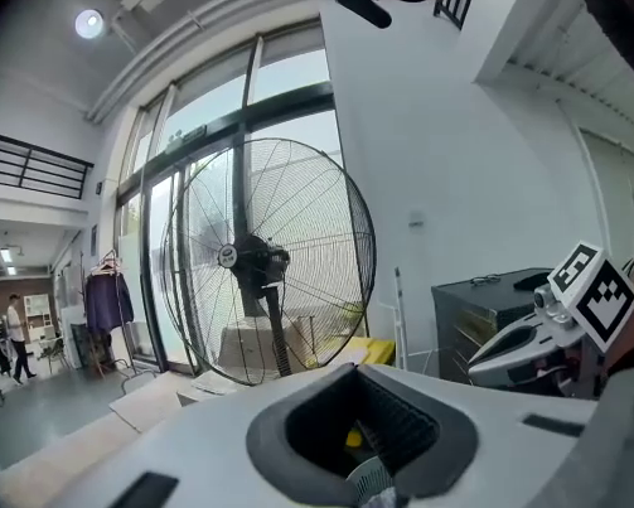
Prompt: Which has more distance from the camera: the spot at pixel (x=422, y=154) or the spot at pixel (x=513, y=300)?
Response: The spot at pixel (x=422, y=154).

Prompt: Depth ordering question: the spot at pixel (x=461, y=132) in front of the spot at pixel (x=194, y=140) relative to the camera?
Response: Yes.

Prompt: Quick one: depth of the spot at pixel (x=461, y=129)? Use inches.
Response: 37.7 inches.

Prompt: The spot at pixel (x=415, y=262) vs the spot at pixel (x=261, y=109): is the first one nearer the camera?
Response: Yes.

